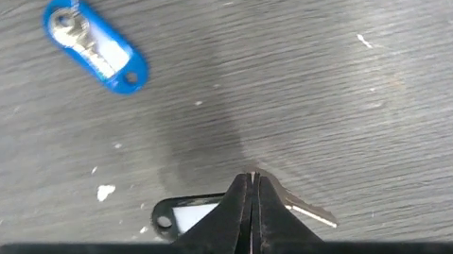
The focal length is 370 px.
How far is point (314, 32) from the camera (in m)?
0.16
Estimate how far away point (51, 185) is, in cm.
18.4
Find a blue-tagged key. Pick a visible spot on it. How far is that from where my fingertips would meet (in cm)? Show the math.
Where the fingertips would meet: at (252, 183), depth ≈ 14.9 cm
Blue-tagged key: at (72, 25), depth ≈ 15.2 cm
Ahead = object depth - fingertip depth = 15.2 - 14.9 = 0.3 cm
Right of the fingertips ≈ -7.5 cm
Down from the fingertips ≈ -6.5 cm
Distance = √(ahead² + right² + down²) = √(0.3² + (-7.5)² + (-6.5)²) = 9.9 cm
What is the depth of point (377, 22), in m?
0.16
